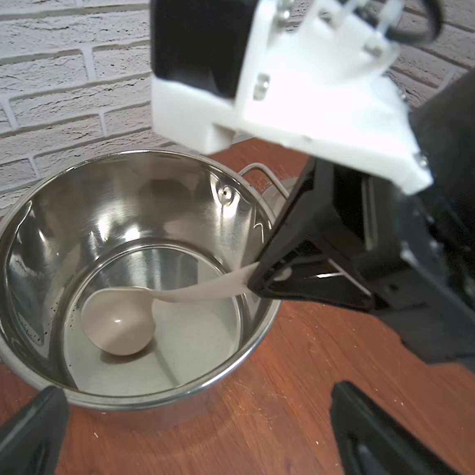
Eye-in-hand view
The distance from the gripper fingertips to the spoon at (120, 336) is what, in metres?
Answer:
approximately 0.263m
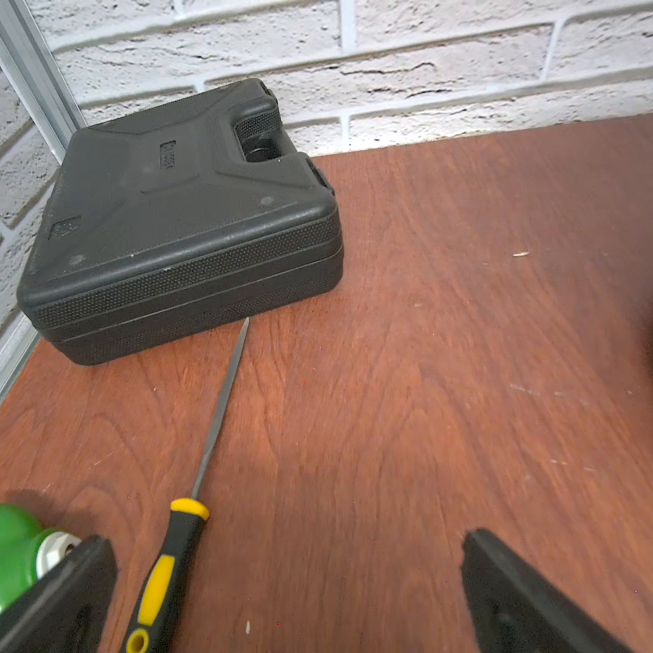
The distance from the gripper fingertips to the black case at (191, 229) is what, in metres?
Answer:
approximately 0.163m
